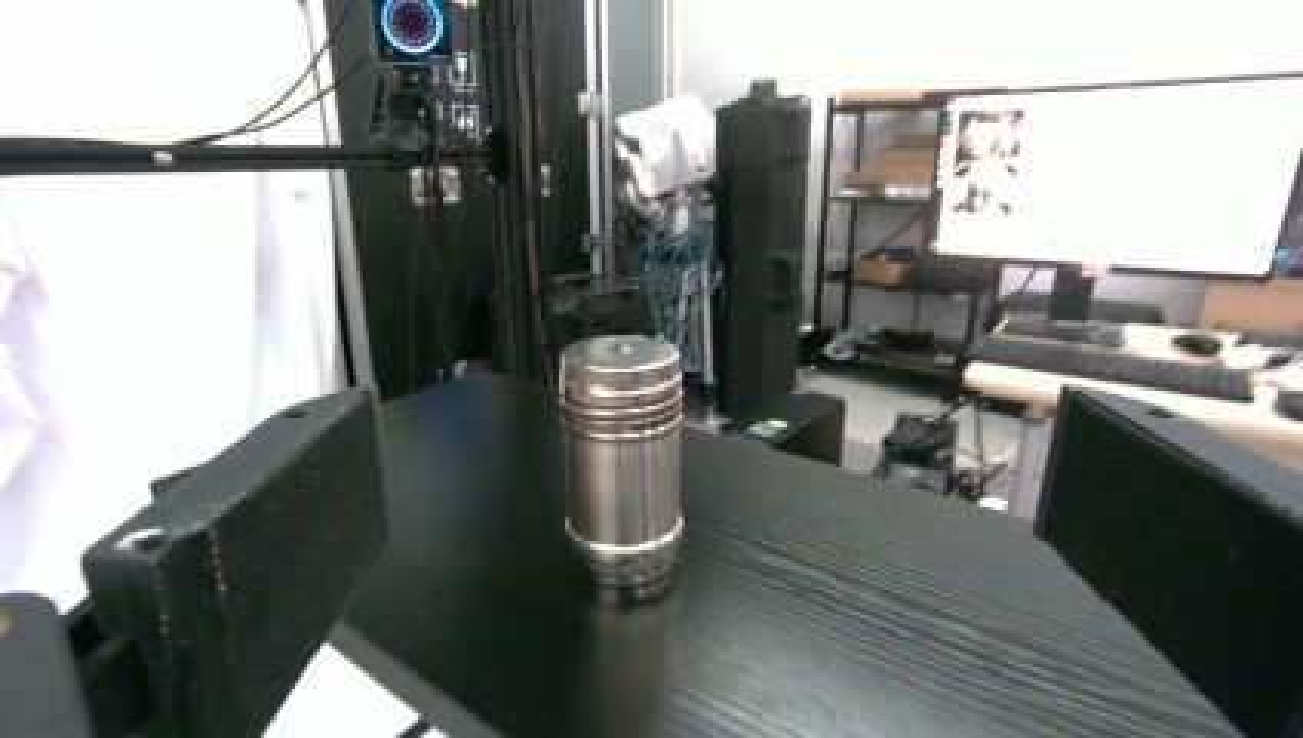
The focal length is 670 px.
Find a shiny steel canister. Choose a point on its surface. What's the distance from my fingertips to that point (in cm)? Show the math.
Where the fingertips would meet: at (703, 406), depth ~ 11.2 cm
Shiny steel canister: at (622, 376), depth ~ 20.7 cm
Forward = object depth - fingertip depth = 20.7 - 11.2 = 9.5 cm
Right of the fingertips ~ -1.8 cm
Down from the fingertips ~ -0.3 cm
Total distance = sqrt(forward**2 + right**2 + down**2) = sqrt(9.5**2 + (-1.8)**2 + (-0.3)**2) = 9.7 cm
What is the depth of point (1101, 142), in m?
1.300
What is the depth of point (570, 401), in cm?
21.5
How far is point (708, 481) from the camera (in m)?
0.303
